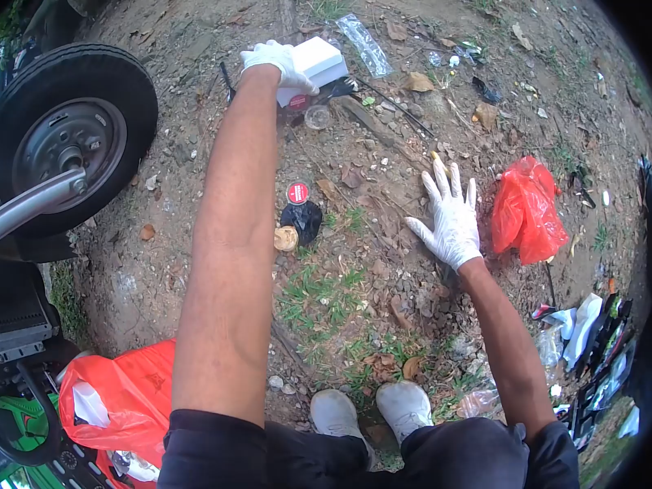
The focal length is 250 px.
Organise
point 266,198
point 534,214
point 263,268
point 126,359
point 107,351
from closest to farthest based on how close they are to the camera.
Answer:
point 263,268
point 266,198
point 534,214
point 126,359
point 107,351

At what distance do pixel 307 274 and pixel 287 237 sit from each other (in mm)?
86

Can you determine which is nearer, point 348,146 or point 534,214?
point 534,214

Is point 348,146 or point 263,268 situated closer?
point 263,268

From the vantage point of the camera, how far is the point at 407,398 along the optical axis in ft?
1.538

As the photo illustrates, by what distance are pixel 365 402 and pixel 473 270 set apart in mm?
399

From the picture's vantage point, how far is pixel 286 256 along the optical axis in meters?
0.506

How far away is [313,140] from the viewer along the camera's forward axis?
1.531 ft

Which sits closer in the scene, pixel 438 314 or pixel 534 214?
pixel 534 214

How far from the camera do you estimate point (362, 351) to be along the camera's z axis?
50.3cm

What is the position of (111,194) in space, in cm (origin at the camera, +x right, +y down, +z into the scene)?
(-63.2, -15.7, 52.8)

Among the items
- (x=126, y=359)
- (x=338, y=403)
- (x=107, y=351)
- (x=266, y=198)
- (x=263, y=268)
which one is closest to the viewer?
(x=263, y=268)

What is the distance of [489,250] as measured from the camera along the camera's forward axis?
442 millimetres

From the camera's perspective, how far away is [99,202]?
508mm

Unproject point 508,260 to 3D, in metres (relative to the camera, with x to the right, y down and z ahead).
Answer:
(0.403, 0.031, 0.440)

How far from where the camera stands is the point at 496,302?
12.63 inches

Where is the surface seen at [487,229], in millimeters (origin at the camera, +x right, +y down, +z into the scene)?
(339, -33, 443)

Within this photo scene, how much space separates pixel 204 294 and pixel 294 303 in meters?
0.356

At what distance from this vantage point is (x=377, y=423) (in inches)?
20.52

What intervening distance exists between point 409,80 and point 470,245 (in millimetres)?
346

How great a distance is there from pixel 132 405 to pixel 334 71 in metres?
0.738

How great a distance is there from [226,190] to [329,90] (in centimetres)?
38.0

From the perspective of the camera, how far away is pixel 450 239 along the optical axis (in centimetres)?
42.0
